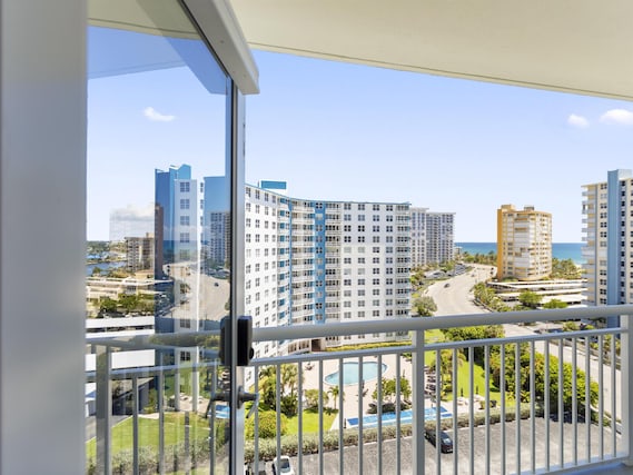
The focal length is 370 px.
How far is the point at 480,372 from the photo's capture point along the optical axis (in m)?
2.23

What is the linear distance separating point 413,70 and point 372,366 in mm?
1983

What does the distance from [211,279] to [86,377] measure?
645 mm

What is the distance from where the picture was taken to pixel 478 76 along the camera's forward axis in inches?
105

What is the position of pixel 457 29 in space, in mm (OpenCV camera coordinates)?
(776, -1141, 2013)

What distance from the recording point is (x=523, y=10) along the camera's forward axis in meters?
1.83

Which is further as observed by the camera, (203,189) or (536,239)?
(536,239)

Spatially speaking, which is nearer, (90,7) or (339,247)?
(90,7)

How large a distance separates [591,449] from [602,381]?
45cm

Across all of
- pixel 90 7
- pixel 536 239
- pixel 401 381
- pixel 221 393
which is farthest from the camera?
pixel 536 239

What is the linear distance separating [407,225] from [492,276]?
99 cm

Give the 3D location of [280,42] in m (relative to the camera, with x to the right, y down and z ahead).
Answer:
(-0.21, -1.16, 2.23)

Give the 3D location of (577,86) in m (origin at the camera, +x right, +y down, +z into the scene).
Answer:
(1.98, -1.14, 2.74)

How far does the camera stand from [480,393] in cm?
232

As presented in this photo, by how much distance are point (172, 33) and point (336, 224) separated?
2926 millimetres

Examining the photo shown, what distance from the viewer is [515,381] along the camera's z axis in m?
2.22

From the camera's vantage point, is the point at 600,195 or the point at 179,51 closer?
the point at 179,51

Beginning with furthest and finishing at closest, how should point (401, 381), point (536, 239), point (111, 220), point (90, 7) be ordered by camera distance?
1. point (536, 239)
2. point (401, 381)
3. point (111, 220)
4. point (90, 7)

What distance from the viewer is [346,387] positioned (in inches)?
84.1

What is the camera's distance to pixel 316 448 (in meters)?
2.29

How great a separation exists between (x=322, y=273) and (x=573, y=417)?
6.82 feet

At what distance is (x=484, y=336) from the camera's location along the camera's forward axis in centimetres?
271

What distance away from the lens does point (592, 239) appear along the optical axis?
3.92 metres
